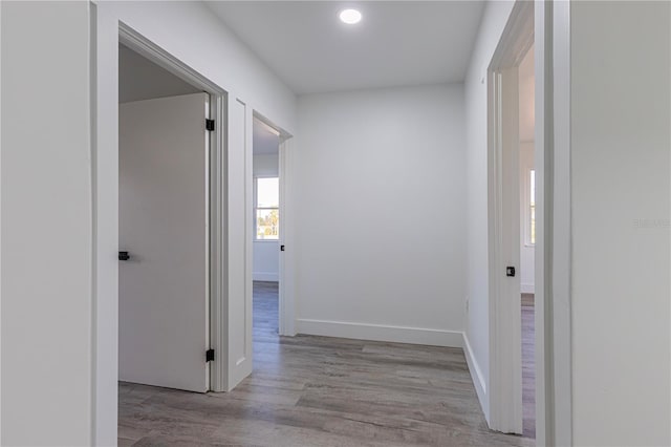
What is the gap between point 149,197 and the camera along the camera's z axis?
7.72ft

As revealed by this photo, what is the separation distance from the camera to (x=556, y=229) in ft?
2.97

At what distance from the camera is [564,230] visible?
852 mm

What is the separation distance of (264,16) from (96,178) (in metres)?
1.51

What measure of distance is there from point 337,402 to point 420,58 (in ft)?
8.66

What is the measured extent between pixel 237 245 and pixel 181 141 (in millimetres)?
802

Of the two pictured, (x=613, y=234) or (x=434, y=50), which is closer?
(x=613, y=234)

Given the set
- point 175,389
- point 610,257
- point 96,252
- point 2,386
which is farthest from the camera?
point 175,389

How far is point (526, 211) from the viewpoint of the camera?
5.72 meters

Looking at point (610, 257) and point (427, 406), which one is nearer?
point (610, 257)

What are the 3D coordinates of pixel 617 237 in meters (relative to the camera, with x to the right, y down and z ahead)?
(0.67, 0.03, 0.80)

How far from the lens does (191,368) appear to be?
2268 mm

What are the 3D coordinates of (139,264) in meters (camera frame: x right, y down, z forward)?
(-1.38, 0.29, 2.36)

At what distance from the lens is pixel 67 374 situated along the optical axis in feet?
1.00

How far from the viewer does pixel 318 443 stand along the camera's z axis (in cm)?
176

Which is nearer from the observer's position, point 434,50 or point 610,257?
point 610,257

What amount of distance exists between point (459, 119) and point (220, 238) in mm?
2383

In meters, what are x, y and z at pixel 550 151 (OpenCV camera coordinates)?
(0.61, -0.20, 0.94)

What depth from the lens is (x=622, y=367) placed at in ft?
2.60

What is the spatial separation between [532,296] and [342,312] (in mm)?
3831

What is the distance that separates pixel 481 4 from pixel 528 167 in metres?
4.31

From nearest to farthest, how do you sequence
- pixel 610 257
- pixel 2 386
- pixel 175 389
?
pixel 2 386
pixel 610 257
pixel 175 389

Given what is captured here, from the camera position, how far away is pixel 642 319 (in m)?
0.79
